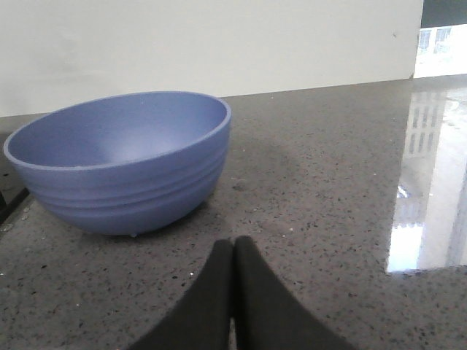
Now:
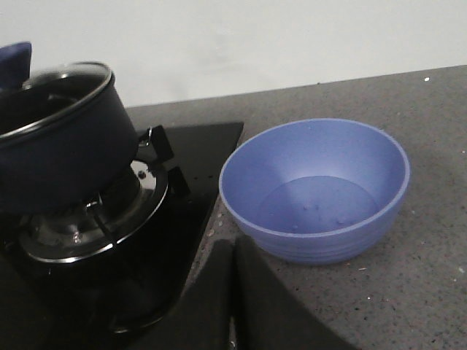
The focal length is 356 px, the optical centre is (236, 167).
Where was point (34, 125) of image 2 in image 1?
out of view
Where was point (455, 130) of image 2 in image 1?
[292, 128]
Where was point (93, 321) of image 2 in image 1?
out of view
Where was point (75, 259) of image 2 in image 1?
out of view
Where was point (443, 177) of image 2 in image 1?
[278, 159]
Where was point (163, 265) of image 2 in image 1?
out of view
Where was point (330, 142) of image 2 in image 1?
[164, 116]
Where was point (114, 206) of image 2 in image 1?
out of view
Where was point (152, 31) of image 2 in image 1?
out of view
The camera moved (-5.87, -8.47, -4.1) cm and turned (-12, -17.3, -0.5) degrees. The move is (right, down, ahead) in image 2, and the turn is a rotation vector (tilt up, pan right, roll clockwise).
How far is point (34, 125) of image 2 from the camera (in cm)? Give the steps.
Same point in image 1: out of view, so can't triangulate
Estimated depth ≈ 28.4 cm
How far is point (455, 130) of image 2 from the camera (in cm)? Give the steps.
Same point in image 1: (292, 128)
Lens distortion: small
With the camera's turn undone = (292, 128) rotated by (12, 17.3, 0.5) degrees = (419, 42)
Shift in y = 42 − 130 = -88 px
Pixels from centre = 42 − 167 = -125 px
Depth = (focal length × move down − pixels from centre × move ahead) / shift = (356 × (-8.47) − (-125) × (-4.1)) / (-88) = (-3015.32 − 512.5) / (-88) = -3527.82 / (-88) = 40.1 cm
